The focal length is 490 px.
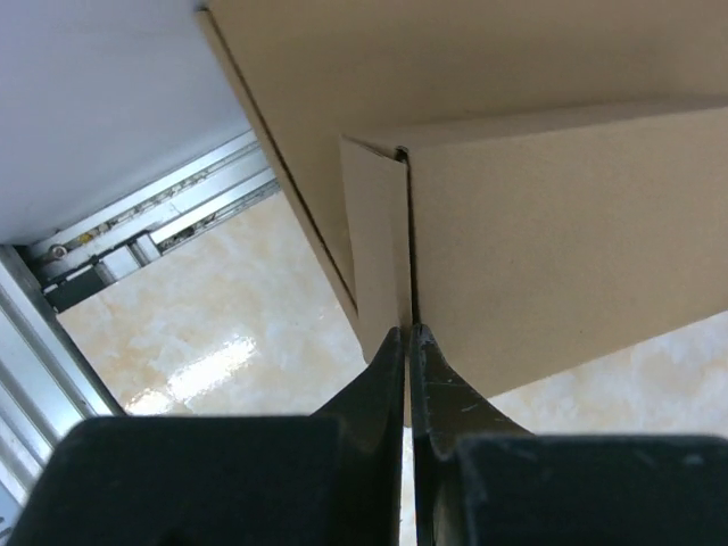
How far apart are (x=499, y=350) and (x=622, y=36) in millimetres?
183

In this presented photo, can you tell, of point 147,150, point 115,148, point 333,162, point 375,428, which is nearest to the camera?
point 375,428

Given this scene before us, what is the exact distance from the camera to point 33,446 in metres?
0.39

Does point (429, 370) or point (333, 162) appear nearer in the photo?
point (429, 370)

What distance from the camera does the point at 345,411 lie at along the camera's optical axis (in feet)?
0.28

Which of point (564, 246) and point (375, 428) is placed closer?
point (375, 428)

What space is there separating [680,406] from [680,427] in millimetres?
22

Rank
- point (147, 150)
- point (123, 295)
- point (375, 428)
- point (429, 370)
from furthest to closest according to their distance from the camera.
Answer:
1. point (123, 295)
2. point (147, 150)
3. point (429, 370)
4. point (375, 428)

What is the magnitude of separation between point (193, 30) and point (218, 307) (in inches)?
8.84

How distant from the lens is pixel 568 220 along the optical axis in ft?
0.55

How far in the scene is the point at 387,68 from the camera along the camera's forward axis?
0.22m

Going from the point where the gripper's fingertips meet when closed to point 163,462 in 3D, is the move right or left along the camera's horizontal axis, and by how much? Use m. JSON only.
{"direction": "left", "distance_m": 0.027}

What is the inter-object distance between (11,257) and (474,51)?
14.53 inches

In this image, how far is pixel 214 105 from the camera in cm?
34.0

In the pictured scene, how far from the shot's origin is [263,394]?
1.356 ft

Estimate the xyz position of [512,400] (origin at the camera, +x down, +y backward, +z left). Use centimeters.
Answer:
(11.9, -44.4, -13.8)

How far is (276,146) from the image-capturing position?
0.714 feet

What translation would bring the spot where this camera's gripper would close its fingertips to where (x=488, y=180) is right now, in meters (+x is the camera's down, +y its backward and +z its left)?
(-0.048, -0.003, -0.025)

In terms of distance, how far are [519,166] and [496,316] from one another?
0.05 m

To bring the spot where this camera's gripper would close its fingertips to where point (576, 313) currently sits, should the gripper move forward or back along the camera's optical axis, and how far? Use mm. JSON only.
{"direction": "forward", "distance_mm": 35}

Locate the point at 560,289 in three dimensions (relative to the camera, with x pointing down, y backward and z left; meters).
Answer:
(0.006, -0.176, -0.073)

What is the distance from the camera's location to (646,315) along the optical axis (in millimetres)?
198

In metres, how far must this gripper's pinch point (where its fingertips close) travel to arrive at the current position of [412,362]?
0.03

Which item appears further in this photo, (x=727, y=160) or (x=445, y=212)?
(x=727, y=160)

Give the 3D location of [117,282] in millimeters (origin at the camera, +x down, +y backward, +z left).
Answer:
(7, -394, 188)

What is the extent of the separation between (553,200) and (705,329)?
0.43 meters

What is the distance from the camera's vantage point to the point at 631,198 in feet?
0.57
